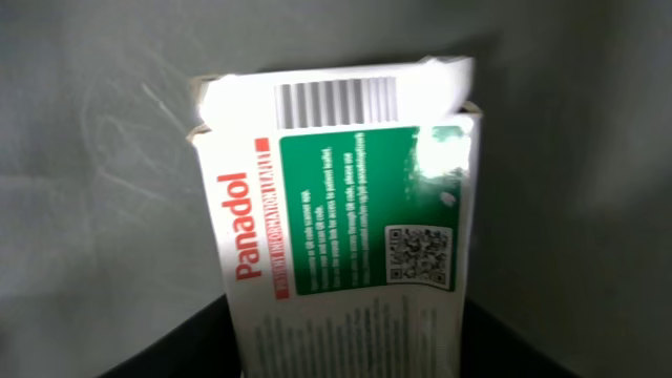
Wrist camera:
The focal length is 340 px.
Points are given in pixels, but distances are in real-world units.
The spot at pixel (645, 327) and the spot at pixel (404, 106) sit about 12 cm from each other.
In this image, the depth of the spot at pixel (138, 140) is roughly 8 cm.
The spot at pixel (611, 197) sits 10 cm from the camera.
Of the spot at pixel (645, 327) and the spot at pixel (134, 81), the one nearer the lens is the spot at pixel (134, 81).
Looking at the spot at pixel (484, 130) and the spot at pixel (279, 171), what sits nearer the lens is the spot at pixel (279, 171).
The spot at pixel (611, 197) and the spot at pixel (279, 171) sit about 10 cm from each other.
